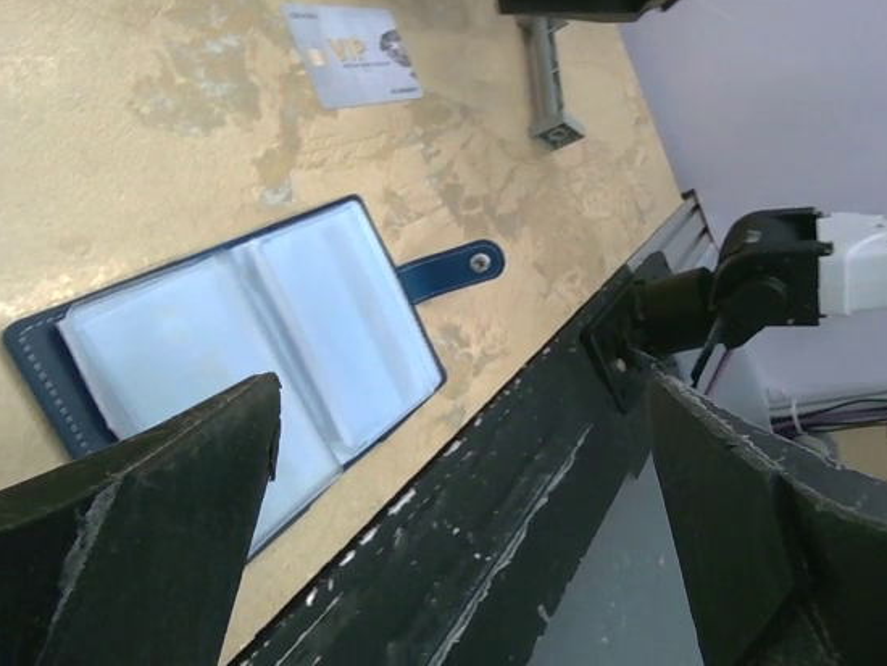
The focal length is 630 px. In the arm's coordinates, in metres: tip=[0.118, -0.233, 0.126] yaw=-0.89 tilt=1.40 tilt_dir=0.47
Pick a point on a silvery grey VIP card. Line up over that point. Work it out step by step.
Silvery grey VIP card: pixel (350, 45)
Going straight down, the gripper lands at: (207, 450)
Offset right in the picture ≈ 0.034 m
Offset up in the picture ≈ 0.215 m
Picture right, in the arm's axes = (cos(yaw), sin(yaw)) = (cos(-0.89), sin(-0.89)) = (0.629, -0.777)
Picture up, in the arm's axes = (-sin(yaw), cos(yaw)) = (0.777, 0.629)
Move = offset right × picture right + offset up × picture up = 0.034 × (0.629, -0.777) + 0.215 × (0.777, 0.629) = (0.188, 0.109) m
Target = tip + move = (0.118, -0.233) + (0.188, 0.109) = (0.306, -0.124) m
Length of the move = √(0.188² + 0.109²) = 0.217 m
Already lined up (within 0.02 m)? 0.217 ≥ 0.02, so no
